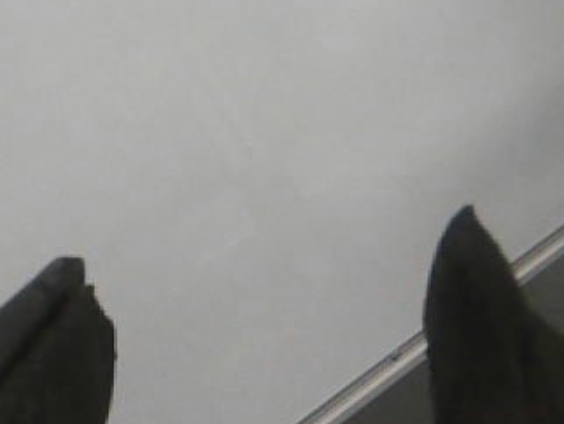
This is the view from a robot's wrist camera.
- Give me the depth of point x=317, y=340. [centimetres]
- It's 43.9 cm away.
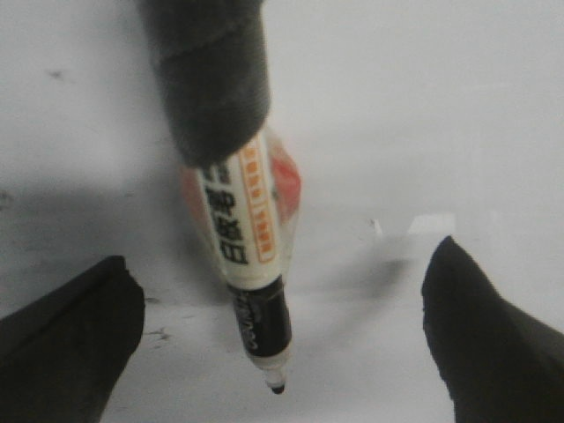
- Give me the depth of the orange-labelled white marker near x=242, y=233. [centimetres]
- It's 9.4 cm away.
